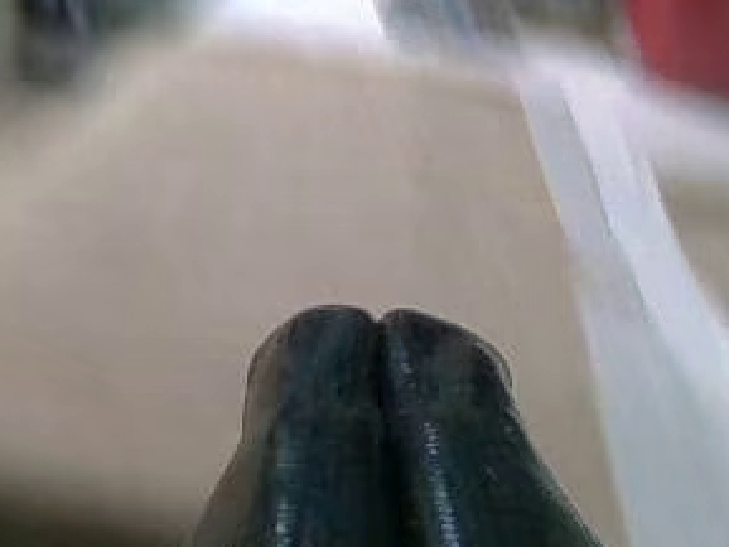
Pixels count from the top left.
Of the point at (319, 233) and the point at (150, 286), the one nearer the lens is the point at (150, 286).
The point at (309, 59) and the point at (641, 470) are 33.1 centimetres apart.
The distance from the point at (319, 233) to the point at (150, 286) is 7.3 centimetres.
